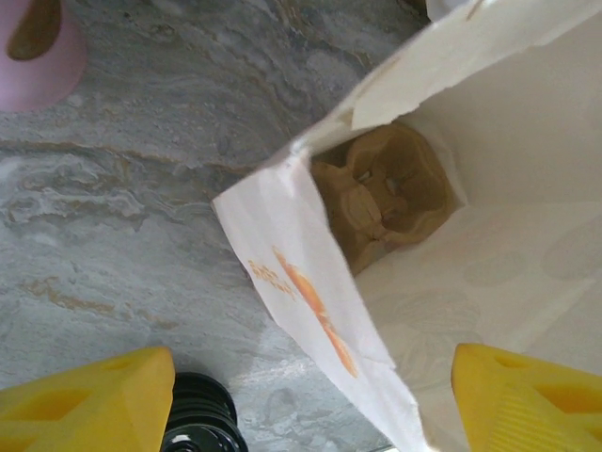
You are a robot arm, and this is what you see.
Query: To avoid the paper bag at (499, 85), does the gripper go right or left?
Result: left
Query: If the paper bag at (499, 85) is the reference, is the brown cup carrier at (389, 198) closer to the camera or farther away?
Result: farther
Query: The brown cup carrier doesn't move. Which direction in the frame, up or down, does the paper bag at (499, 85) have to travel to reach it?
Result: down
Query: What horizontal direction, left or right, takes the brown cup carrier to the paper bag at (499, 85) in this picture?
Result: right
